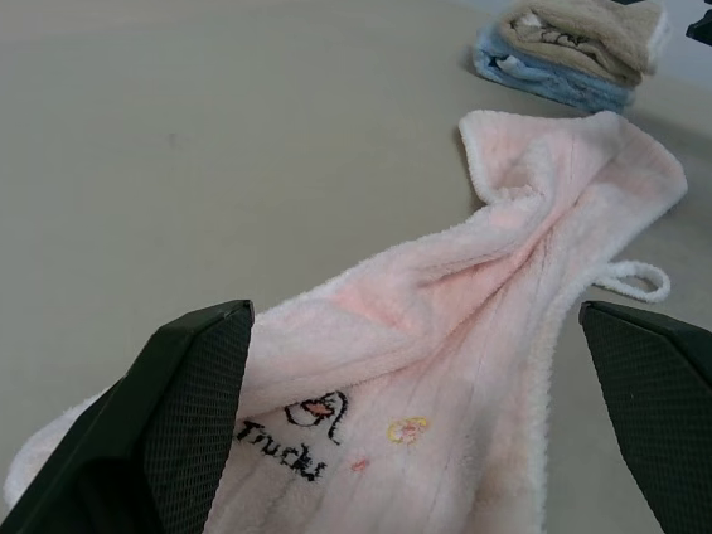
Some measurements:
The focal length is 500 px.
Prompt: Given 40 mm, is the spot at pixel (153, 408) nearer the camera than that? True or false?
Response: false

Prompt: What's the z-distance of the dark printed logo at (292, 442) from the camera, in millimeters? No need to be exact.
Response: about 162 mm

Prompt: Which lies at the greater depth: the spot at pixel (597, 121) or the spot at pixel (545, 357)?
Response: the spot at pixel (597, 121)

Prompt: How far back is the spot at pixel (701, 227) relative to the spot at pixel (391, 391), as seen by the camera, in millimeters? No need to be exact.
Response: about 136 mm

